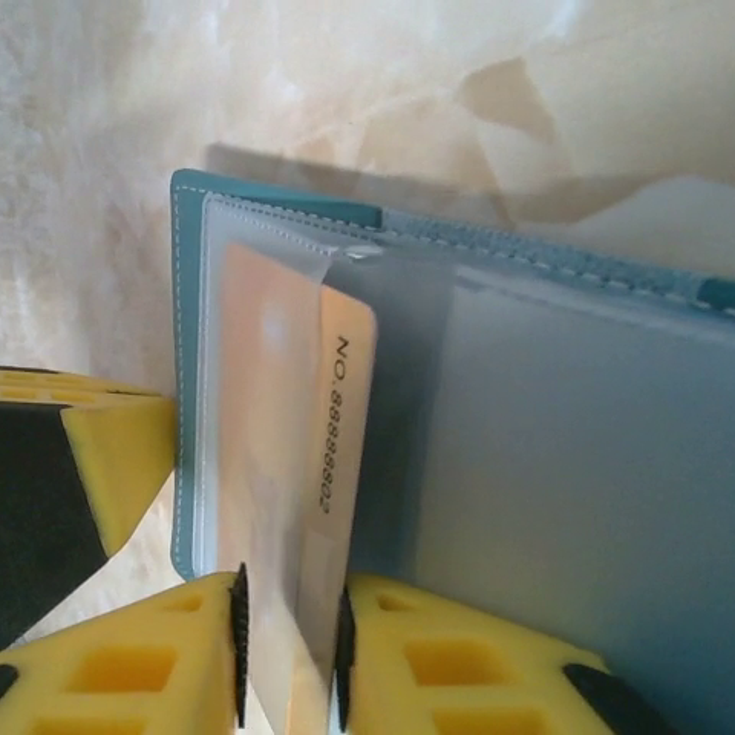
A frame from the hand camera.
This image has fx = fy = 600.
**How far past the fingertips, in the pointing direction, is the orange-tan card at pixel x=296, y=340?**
Roughly 0.8 cm ahead of the tips.

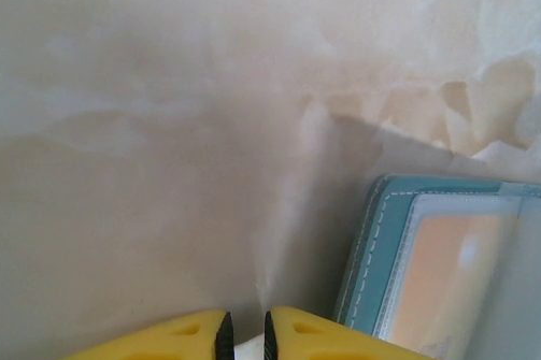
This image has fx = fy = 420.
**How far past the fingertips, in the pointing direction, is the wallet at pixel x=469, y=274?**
Roughly 2.6 cm ahead of the tips.

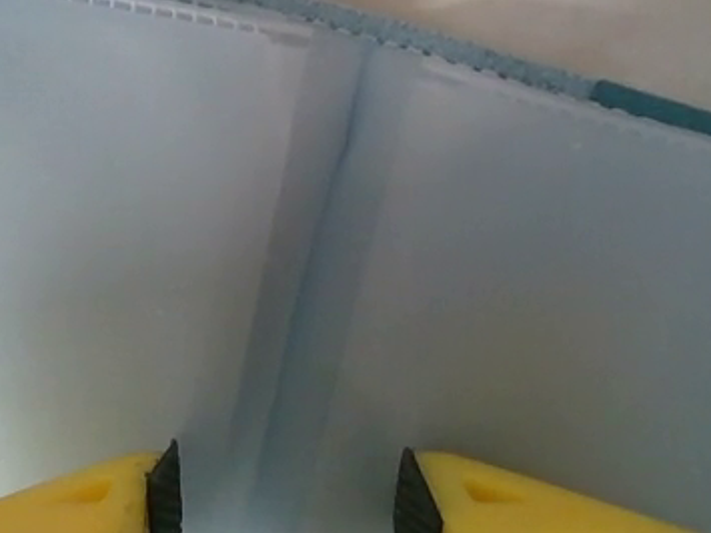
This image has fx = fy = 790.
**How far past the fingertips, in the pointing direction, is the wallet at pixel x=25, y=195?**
Roughly 1.0 cm ahead of the tips.

